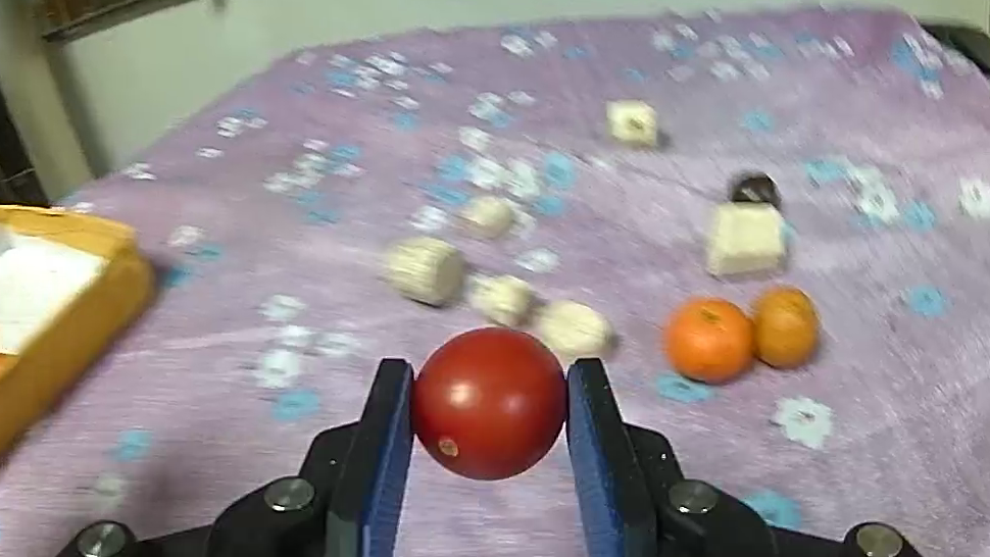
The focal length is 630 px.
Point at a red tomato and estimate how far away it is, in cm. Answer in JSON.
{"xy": [490, 397], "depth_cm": 10.9}
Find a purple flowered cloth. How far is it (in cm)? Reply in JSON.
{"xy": [966, 342], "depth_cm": 21.3}
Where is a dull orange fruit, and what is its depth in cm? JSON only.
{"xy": [785, 314], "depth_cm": 22.4}
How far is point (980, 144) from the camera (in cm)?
29.3
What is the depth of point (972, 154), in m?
0.29
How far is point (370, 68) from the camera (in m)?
0.64
